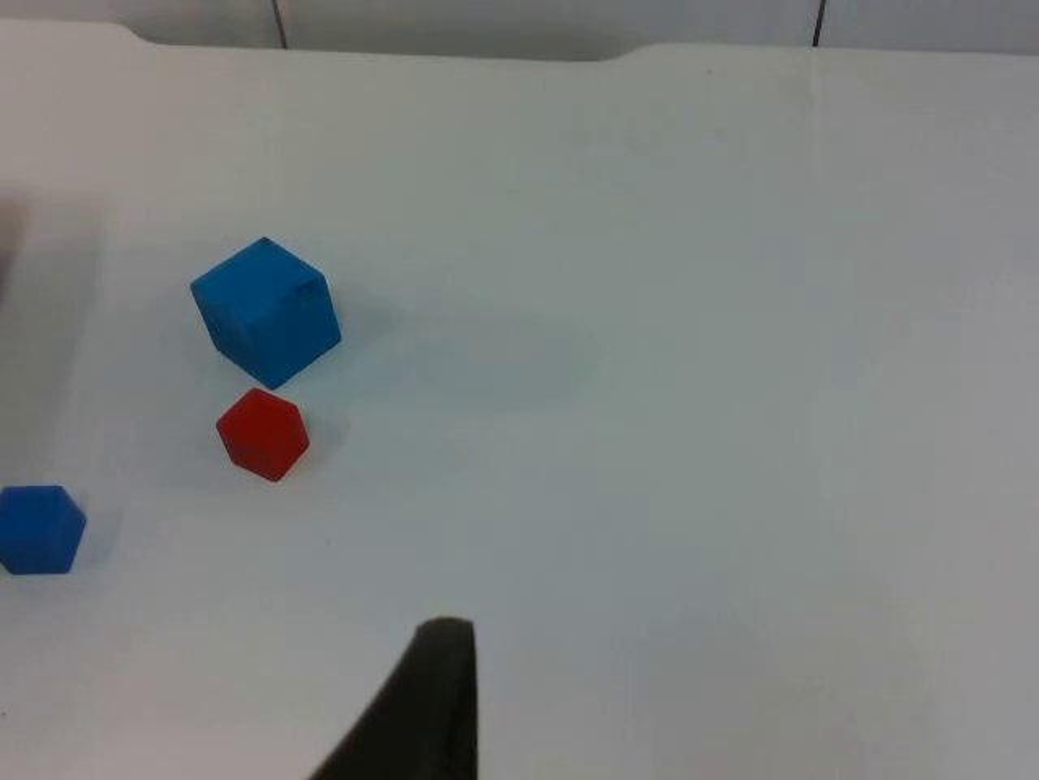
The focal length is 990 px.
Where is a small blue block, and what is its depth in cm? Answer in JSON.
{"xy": [265, 304], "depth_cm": 49.1}
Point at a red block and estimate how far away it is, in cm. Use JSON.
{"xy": [262, 429], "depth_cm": 46.7}
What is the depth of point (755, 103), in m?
0.674
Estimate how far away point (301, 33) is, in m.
0.764
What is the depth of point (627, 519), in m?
0.461
